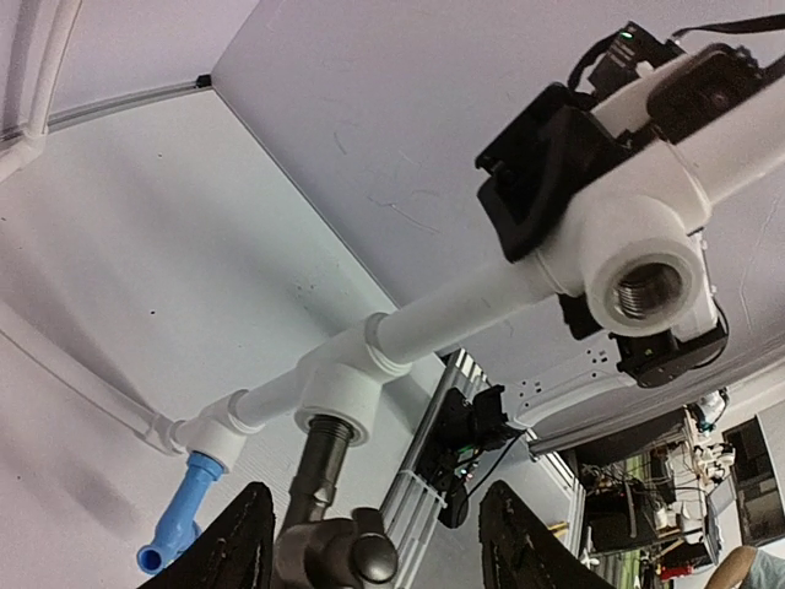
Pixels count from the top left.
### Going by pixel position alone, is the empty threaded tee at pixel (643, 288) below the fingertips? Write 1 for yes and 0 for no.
0

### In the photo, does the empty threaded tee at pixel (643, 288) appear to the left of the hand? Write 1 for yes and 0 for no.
0

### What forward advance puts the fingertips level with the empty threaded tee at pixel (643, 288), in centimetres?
3.9 cm

